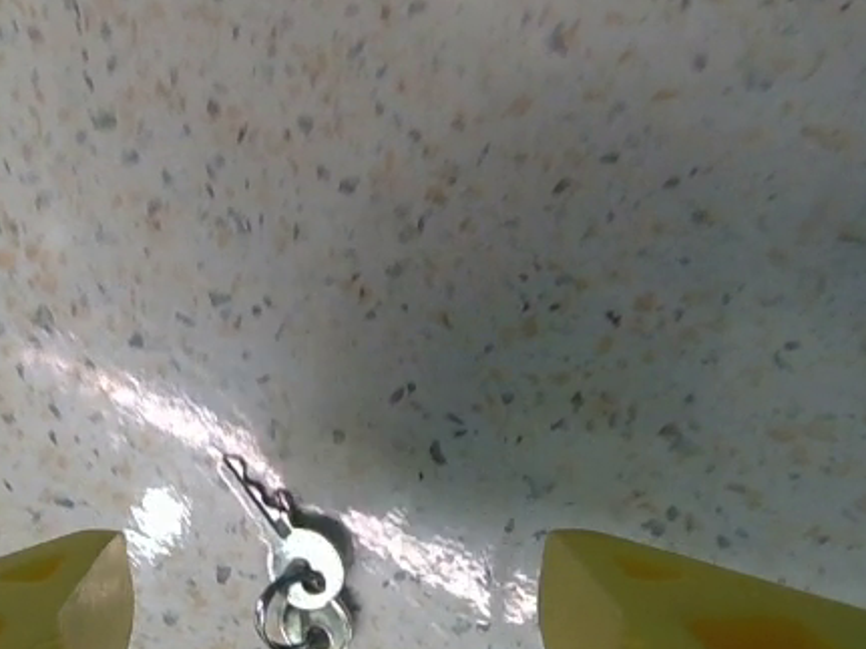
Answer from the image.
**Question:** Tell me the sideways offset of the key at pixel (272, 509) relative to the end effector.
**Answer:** Left 1.0 cm.

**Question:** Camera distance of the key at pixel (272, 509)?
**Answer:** 14.0 cm.

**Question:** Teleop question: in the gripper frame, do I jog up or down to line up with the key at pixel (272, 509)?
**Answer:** Down.

